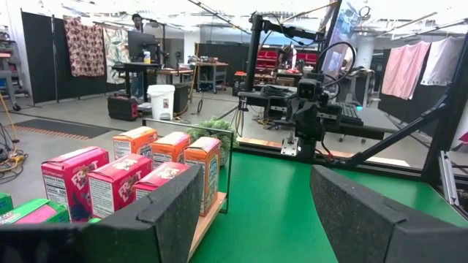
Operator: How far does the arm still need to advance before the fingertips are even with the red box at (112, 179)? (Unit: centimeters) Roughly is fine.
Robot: 15 centimeters.
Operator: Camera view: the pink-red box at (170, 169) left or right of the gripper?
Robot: Left.
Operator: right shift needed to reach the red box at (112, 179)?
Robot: No.
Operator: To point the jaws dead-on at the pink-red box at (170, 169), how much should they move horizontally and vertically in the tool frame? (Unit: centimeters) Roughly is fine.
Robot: 10 centimeters left; 9 centimeters down.
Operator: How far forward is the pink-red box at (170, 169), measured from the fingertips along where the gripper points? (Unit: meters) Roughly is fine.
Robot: 0.17 meters.
